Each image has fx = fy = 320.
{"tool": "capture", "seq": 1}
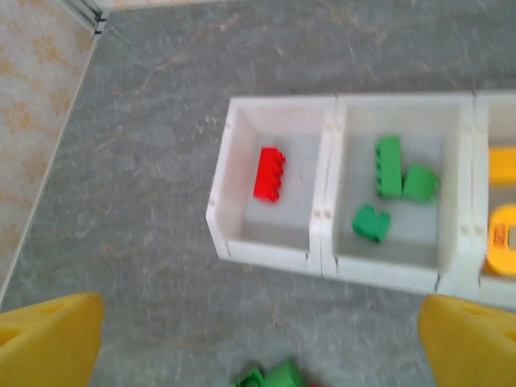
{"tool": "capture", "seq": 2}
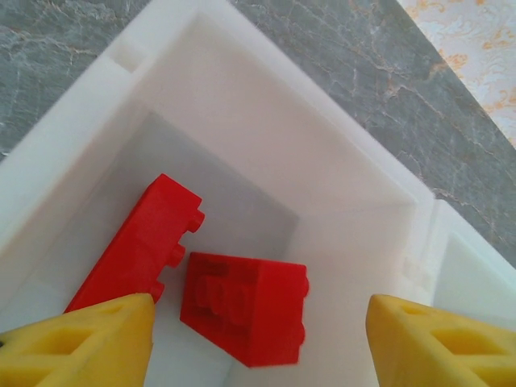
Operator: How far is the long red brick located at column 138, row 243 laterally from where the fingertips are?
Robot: left: 4.4cm
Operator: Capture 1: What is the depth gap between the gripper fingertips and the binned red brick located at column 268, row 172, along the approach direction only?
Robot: about 27.5cm
